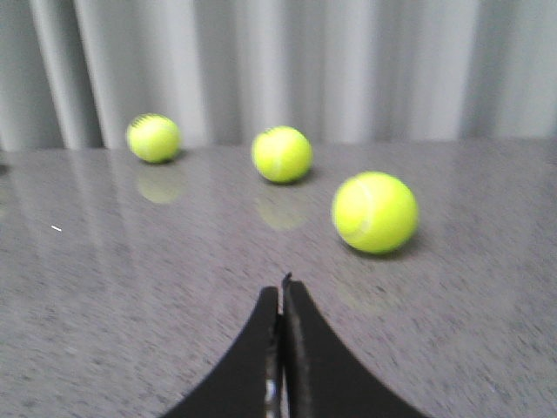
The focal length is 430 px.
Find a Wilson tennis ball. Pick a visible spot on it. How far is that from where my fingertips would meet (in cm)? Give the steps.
Where the fingertips would meet: pixel (286, 316), depth ≈ 11.7 cm
Wilson tennis ball: pixel (153, 135), depth ≈ 56.9 cm
Ahead = object depth - fingertip depth = 56.9 - 11.7 = 45.2 cm
Right of the fingertips ≈ -16.4 cm
Down from the fingertips ≈ -11.6 cm
Distance = √(ahead² + right² + down²) = √(45.2² + (-16.4)² + (-11.6)²) = 49.5 cm
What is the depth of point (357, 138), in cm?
65.0
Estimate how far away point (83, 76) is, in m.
0.656
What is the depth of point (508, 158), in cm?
55.2
